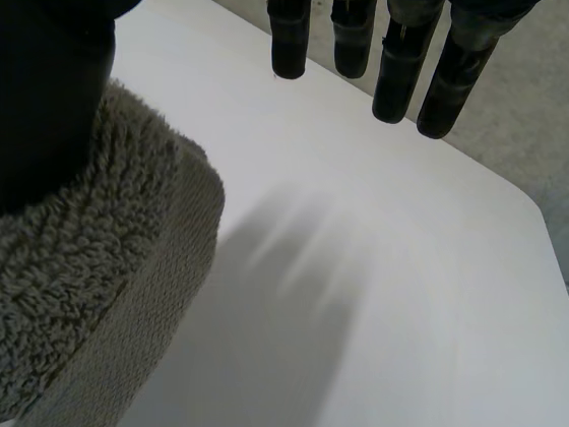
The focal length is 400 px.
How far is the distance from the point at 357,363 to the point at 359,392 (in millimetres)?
18

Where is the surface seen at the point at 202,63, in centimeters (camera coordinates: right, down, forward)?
(-9.4, -17.1, 45.6)

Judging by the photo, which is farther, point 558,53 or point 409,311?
point 558,53

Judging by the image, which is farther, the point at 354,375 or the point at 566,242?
the point at 566,242

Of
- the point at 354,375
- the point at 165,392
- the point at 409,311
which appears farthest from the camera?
the point at 409,311

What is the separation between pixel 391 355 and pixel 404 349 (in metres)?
0.013

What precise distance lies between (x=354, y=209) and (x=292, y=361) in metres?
0.172

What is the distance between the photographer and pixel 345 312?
0.252 m

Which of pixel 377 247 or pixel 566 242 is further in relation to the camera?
pixel 566 242

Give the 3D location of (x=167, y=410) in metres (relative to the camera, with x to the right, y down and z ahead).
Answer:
(-0.049, 0.083, 0.165)

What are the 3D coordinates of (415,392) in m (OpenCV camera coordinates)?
(0.075, 0.103, 0.228)

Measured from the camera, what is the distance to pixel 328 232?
0.308 m

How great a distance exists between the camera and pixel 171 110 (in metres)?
0.351

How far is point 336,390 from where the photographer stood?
8.14 inches

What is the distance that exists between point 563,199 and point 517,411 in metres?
0.468

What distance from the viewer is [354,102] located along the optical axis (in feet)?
1.901

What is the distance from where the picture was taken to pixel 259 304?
226mm

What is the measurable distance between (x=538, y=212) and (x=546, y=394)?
363 millimetres

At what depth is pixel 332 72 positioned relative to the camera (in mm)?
644

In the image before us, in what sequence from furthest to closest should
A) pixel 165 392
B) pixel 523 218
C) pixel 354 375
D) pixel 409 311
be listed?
1. pixel 523 218
2. pixel 409 311
3. pixel 354 375
4. pixel 165 392

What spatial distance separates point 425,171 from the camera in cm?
49.9

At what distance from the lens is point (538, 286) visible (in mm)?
398

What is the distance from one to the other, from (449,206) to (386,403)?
0.952 ft
